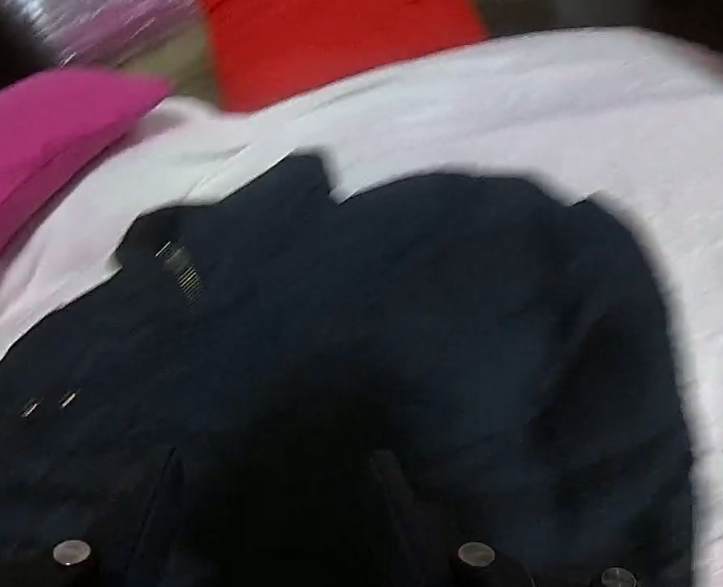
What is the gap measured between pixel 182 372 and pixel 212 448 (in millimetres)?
59

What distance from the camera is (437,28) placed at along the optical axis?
58.4 cm

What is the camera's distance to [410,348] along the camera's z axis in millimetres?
243

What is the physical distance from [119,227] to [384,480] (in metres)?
0.472

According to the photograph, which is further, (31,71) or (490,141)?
(31,71)

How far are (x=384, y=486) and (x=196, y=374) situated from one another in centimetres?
20.1

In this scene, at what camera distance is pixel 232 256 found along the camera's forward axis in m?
0.311

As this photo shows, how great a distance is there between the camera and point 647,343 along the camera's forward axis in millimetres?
169

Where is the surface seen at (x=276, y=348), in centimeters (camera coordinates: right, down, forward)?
(-4.7, 3.0, 26.8)

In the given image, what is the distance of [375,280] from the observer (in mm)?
274

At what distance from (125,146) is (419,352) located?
1.489 ft

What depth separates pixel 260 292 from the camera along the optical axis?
294 millimetres

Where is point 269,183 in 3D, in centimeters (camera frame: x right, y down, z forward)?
(-6.4, -7.9, 34.2)

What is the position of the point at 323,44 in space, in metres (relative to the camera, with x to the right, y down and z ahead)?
(-0.037, -0.329, 0.594)

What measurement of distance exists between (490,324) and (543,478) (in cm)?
8.0

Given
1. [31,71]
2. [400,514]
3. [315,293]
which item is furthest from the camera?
[31,71]

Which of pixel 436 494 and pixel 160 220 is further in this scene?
pixel 160 220

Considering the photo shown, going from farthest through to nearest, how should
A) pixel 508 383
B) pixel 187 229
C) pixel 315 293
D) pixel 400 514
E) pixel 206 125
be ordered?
pixel 206 125
pixel 187 229
pixel 315 293
pixel 508 383
pixel 400 514

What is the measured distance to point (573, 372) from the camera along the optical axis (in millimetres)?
199

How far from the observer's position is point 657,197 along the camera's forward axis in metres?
0.292

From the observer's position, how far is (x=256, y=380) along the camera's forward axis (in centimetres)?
25.9

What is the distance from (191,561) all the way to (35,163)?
0.437m

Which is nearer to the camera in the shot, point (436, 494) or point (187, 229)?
point (436, 494)
